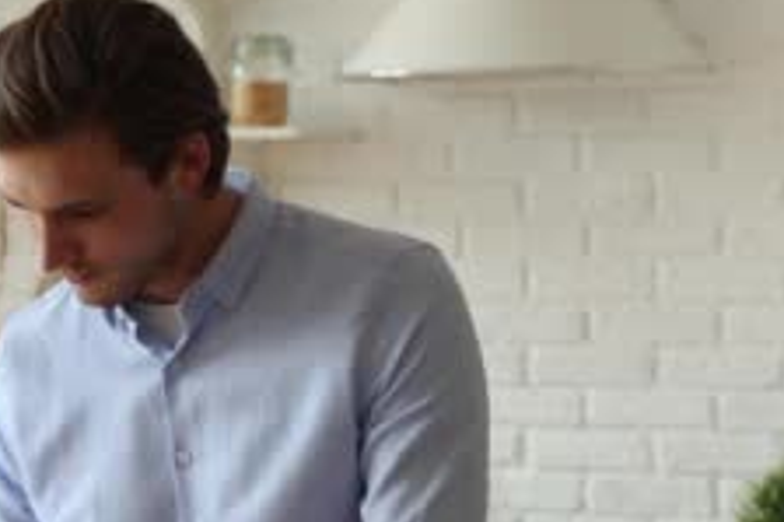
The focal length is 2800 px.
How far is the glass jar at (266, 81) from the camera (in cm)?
494.9
